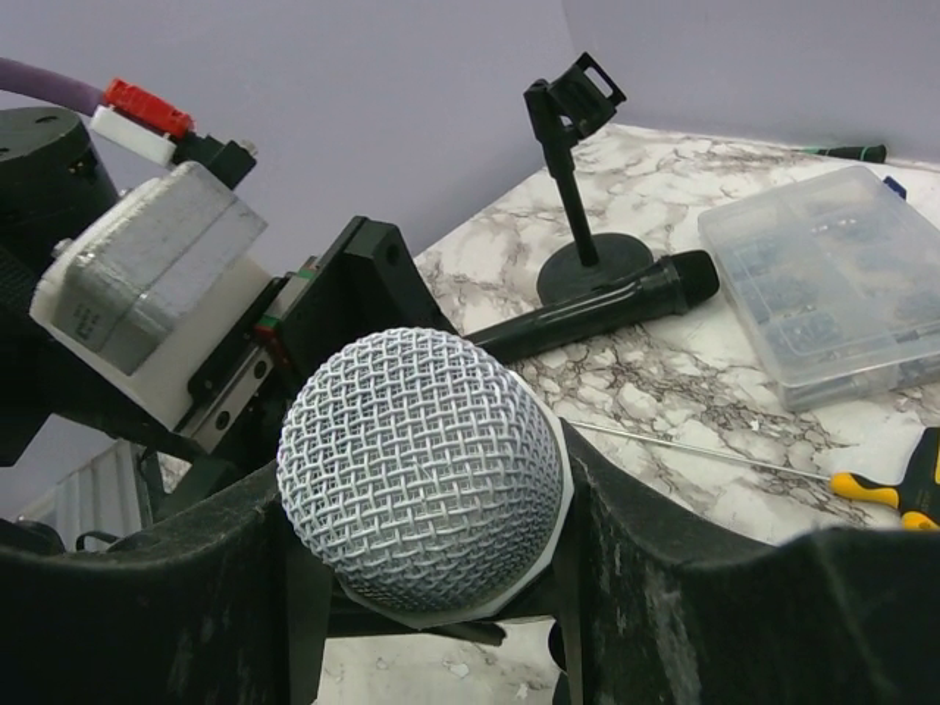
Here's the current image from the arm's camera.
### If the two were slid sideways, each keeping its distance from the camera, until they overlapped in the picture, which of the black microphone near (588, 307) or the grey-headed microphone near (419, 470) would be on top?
The grey-headed microphone.

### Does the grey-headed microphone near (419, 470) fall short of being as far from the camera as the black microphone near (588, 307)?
Yes.

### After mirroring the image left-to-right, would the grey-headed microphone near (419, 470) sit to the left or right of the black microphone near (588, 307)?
Right.

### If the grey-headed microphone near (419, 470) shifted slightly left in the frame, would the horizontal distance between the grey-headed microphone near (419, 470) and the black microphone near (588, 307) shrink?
No.

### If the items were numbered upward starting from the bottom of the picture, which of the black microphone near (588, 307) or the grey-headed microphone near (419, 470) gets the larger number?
The black microphone.

